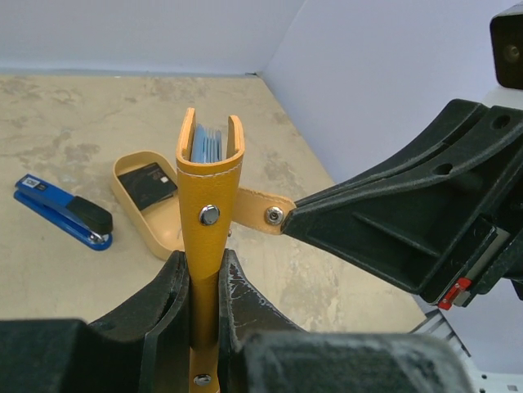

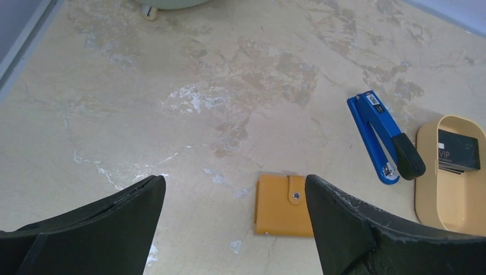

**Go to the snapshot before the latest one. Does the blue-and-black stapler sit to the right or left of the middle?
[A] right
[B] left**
B

